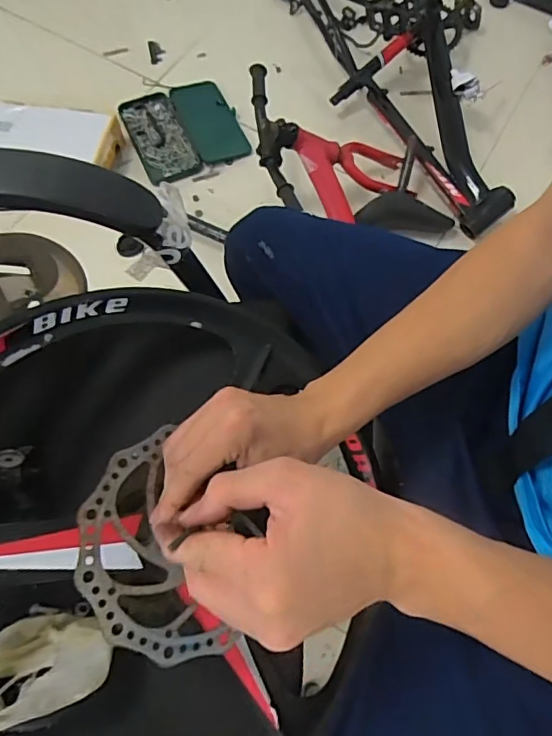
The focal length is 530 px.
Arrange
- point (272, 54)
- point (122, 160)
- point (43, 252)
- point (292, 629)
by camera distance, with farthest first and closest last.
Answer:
1. point (272, 54)
2. point (122, 160)
3. point (43, 252)
4. point (292, 629)

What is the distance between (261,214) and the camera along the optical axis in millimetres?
612

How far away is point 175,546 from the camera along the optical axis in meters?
0.29

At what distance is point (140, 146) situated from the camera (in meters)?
1.20

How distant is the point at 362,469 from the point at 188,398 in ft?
0.61

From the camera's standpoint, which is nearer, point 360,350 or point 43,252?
point 360,350

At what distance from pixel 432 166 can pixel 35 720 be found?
1.10 meters

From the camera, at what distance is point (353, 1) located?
1.29 metres

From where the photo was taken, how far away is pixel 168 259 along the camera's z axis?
0.48 meters

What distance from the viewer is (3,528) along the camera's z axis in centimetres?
39.3

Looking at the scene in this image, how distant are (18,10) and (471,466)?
1.59 metres

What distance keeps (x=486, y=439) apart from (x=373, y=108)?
1.01 m

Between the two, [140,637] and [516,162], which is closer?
[140,637]

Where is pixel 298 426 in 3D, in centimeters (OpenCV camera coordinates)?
(1.8, 3.8, 36.6)

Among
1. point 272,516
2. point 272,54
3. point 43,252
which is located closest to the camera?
point 272,516

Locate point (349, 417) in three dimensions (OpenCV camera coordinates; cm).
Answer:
(5.5, 3.4, 38.0)

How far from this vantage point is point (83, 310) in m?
0.45

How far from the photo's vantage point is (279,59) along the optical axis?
1.30 meters

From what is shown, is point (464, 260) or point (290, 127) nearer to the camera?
point (464, 260)

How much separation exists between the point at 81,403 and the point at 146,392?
6.1cm

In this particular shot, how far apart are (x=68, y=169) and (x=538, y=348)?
39.9cm

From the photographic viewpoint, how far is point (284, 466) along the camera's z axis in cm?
28.6

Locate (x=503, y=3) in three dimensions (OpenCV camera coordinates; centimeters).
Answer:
(64.1, -102.4, 132.0)
